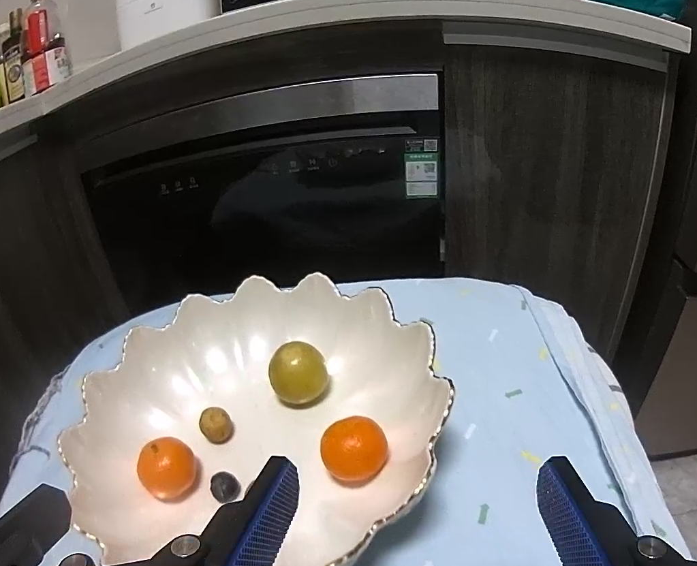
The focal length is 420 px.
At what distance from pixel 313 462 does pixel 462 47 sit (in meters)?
0.483

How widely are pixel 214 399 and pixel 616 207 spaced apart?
1.901 ft

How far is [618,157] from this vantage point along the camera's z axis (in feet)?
1.583

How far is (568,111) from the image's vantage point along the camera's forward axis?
0.466 m

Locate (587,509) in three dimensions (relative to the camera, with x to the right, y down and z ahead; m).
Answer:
(0.052, 0.050, 0.072)

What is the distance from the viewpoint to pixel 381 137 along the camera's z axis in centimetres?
52.9

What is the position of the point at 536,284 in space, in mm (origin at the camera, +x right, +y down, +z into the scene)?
(292, -3, 611)

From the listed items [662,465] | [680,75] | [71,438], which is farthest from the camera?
[662,465]

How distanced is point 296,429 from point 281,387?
0.034m

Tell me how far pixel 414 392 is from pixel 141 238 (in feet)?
1.882

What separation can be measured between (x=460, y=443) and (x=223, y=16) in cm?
53.5

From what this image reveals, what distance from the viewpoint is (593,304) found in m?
0.612

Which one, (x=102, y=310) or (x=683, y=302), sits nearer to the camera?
(x=683, y=302)

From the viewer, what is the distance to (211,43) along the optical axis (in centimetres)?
45.2

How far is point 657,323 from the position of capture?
527 millimetres

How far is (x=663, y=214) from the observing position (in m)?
0.493

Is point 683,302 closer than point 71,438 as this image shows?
No

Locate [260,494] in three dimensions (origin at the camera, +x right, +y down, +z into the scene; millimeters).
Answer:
(-23, 50, 91)

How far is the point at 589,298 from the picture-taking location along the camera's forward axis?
0.609 m

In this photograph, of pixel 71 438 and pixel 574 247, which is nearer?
pixel 71 438

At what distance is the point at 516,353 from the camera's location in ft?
1.108

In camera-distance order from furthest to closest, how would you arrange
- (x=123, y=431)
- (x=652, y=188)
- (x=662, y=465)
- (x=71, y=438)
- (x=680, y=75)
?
(x=662, y=465) → (x=652, y=188) → (x=680, y=75) → (x=123, y=431) → (x=71, y=438)

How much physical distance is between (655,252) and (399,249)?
0.405 metres
